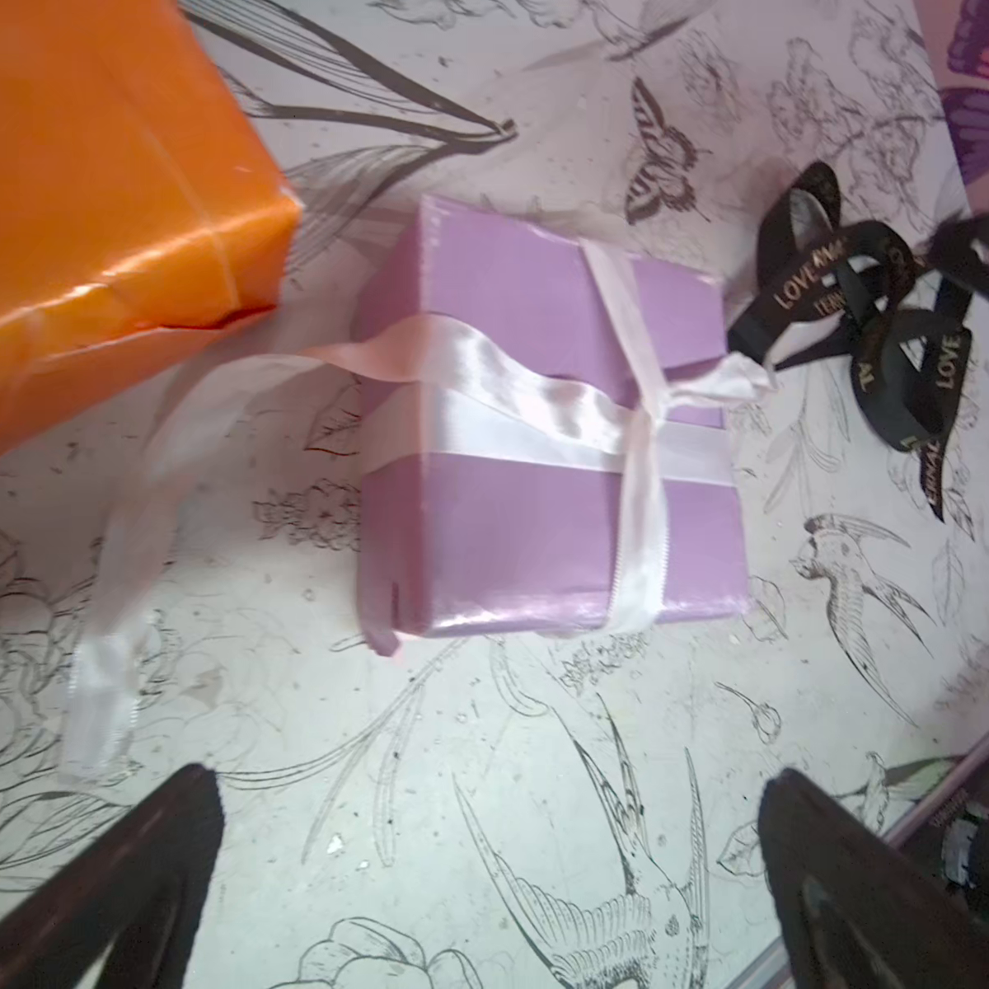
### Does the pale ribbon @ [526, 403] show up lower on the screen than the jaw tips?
No.

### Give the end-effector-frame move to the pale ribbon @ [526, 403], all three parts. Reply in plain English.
The three-part move needed to put the fingertips on the pale ribbon @ [526, 403] is 1 centimeter to the right, 3 centimeters up and 11 centimeters forward.

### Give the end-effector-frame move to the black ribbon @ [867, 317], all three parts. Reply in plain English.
The three-part move needed to put the fingertips on the black ribbon @ [867, 317] is 27 centimeters to the right, 1 centimeter up and 34 centimeters forward.

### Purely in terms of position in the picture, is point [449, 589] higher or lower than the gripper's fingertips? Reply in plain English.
Point [449, 589] is higher in the picture.

